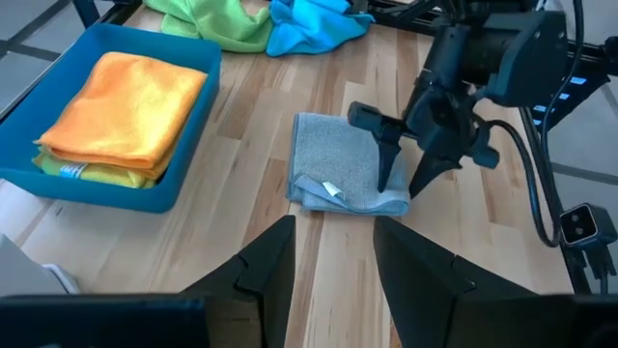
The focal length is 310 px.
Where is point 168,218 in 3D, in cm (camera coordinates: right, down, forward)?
(-16.5, 4.9, 36.2)

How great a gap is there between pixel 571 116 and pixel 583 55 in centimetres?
161.3

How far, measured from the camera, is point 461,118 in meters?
0.319

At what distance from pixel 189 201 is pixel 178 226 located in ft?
0.111

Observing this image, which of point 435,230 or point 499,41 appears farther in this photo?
point 435,230

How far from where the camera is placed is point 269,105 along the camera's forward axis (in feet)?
1.578

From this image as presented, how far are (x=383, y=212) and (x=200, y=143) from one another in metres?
0.261

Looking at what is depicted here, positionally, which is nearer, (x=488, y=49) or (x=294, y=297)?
(x=488, y=49)

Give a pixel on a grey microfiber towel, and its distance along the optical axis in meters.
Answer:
[344, 169], 0.423 meters

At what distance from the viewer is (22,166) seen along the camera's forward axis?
13.90 inches

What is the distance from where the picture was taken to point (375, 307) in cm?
33.5

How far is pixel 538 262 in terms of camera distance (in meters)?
0.389

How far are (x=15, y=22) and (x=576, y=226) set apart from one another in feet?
8.897

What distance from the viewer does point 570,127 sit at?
6.016ft

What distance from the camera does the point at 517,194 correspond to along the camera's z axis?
0.445 meters

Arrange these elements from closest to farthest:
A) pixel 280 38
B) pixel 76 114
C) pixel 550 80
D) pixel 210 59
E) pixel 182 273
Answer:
pixel 550 80
pixel 182 273
pixel 76 114
pixel 210 59
pixel 280 38

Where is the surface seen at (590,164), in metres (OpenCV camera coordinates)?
(1.516, -0.064, 1.677)

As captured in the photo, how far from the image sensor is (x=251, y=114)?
468 mm
